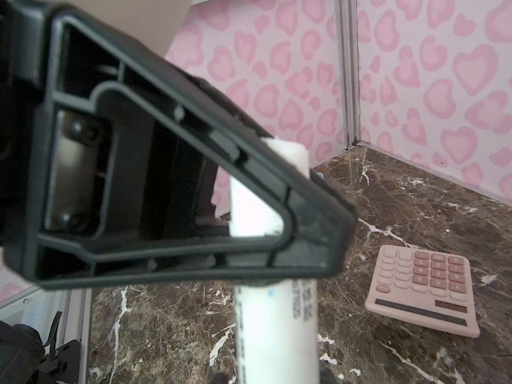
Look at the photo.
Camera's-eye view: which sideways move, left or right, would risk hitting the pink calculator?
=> Right
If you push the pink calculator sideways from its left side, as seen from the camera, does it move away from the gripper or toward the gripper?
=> Away from the gripper
